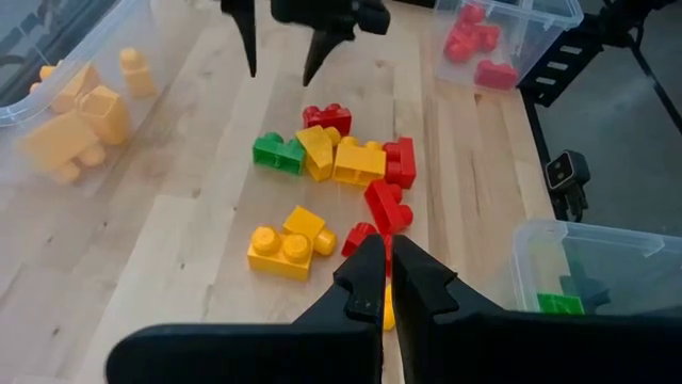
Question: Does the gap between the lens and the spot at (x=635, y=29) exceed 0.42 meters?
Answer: Yes.

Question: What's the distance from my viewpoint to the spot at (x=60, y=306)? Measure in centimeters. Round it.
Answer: Approx. 33 centimeters.

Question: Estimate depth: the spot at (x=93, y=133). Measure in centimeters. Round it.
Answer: Approx. 38 centimeters.

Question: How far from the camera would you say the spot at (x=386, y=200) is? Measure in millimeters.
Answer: Approx. 413 millimeters.

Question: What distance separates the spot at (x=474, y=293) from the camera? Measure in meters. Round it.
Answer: Approx. 0.07 meters.

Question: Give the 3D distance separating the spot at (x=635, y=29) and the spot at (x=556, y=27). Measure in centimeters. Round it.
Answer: Approx. 43 centimeters.

